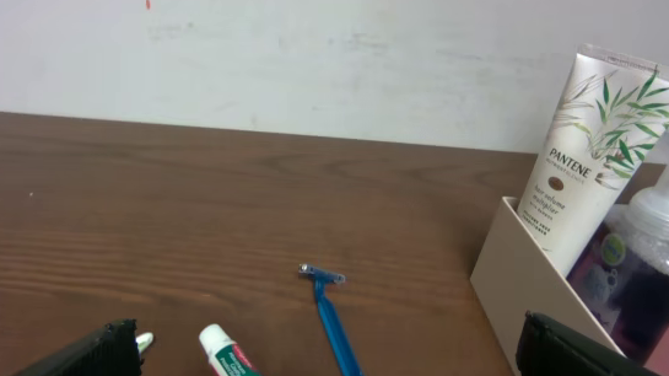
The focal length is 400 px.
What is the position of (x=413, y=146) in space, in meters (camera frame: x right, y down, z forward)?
(0.122, -0.064, 0.631)

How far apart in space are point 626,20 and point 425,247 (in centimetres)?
45.0

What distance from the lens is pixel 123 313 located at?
0.968 feet

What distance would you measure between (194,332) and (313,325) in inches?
3.53

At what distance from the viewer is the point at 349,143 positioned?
61.8 centimetres

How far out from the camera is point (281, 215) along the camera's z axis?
43.1cm

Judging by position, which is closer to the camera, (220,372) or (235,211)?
(220,372)

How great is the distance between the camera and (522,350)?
3.76 inches

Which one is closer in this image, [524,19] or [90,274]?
[90,274]

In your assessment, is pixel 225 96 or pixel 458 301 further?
pixel 225 96

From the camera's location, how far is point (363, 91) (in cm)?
59.2

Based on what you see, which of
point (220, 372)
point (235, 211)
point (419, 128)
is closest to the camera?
point (220, 372)

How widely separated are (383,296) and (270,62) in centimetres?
37.2

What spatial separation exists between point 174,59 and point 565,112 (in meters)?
0.489

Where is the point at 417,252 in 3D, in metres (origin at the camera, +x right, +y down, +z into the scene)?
(0.083, 0.065, 0.403)

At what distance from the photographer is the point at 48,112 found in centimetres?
58.1

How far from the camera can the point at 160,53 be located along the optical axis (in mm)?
548

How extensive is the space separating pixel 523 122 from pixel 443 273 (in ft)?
1.201

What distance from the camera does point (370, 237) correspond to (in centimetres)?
41.4

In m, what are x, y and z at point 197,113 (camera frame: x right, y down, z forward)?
(-0.207, -0.112, 0.595)

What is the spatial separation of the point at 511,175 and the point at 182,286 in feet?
1.540

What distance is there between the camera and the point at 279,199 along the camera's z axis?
1.502ft

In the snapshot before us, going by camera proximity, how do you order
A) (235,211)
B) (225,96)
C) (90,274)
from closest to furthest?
(90,274)
(235,211)
(225,96)
